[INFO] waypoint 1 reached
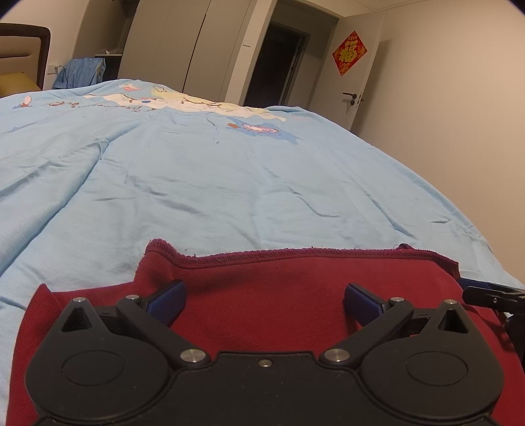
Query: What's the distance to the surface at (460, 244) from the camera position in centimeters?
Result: 38.2 centimetres
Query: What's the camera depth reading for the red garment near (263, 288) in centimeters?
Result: 14.1 centimetres
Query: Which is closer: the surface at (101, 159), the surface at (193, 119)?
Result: the surface at (101, 159)
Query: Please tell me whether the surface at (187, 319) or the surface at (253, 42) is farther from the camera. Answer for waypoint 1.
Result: the surface at (253, 42)
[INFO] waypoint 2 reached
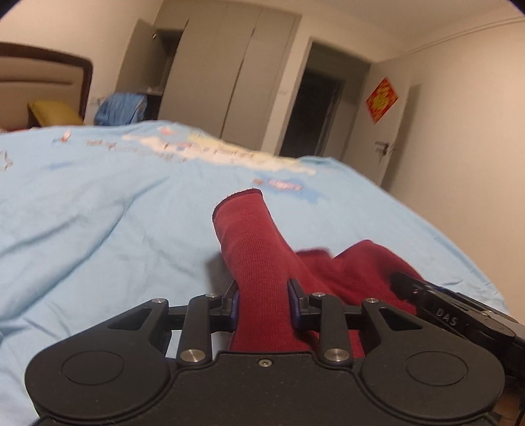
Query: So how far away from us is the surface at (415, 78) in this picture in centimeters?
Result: 210.2 centimetres
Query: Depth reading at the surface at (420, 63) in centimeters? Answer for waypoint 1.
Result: 154.6 centimetres
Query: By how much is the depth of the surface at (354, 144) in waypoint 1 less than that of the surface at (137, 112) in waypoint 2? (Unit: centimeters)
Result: 119.8 centimetres
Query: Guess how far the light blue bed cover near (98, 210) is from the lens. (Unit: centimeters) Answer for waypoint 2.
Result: 29.3 centimetres
